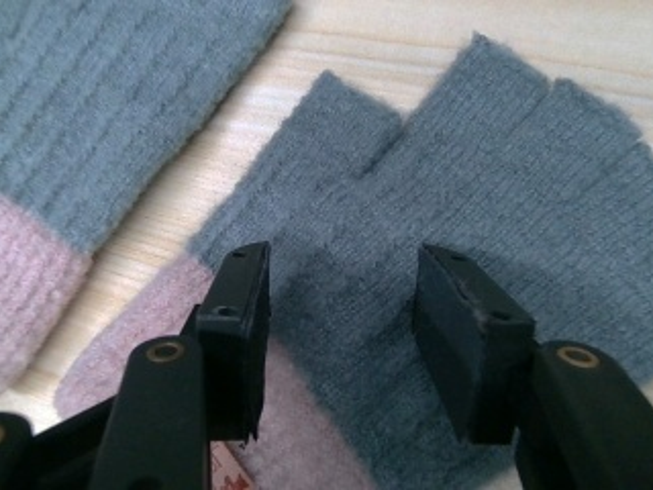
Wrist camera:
Measured from the camera, the closer of the surface at (x=37, y=43) and the surface at (x=541, y=186) is the surface at (x=541, y=186).
When the surface at (x=282, y=239) and the surface at (x=447, y=333) are compared by camera distance, the farther is the surface at (x=282, y=239).
A string stretched from the surface at (x=447, y=333) to the surface at (x=282, y=239) would measure 0.048m.
The surface at (x=156, y=442) lies at roughly 0.049m from the camera.
The surface at (x=564, y=270) has a depth from the camera of 0.098m.
